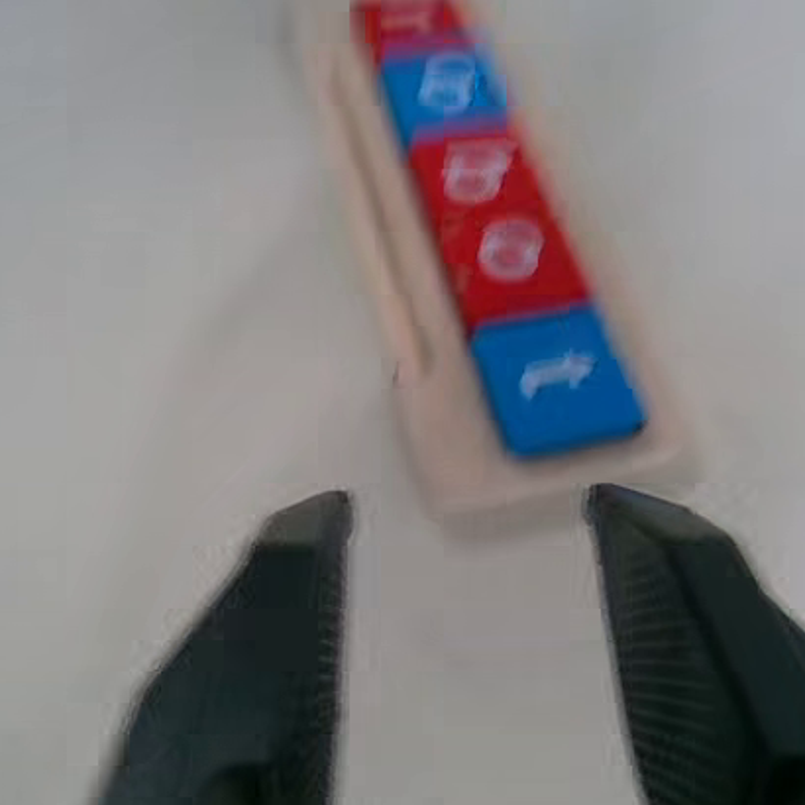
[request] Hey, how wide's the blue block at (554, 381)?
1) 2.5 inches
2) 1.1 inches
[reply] 2) 1.1 inches
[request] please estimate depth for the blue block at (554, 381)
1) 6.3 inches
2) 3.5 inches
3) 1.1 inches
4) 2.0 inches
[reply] 1) 6.3 inches
